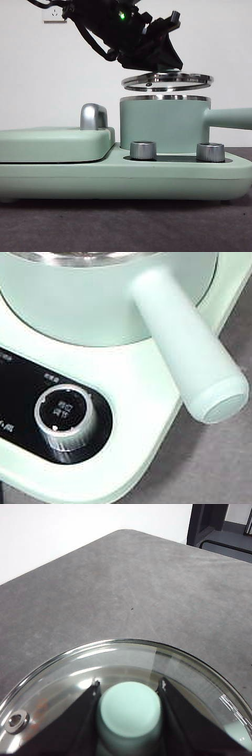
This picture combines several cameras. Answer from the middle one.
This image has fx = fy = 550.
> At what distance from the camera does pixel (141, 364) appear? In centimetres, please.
Looks like 33.6 cm.
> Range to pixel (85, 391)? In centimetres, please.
30.8 cm from the camera.
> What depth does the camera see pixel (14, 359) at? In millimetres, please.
I'd estimate 342 mm.
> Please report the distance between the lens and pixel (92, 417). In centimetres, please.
Its depth is about 30.4 cm.
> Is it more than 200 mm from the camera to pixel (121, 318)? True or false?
true
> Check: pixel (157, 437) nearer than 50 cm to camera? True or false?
true
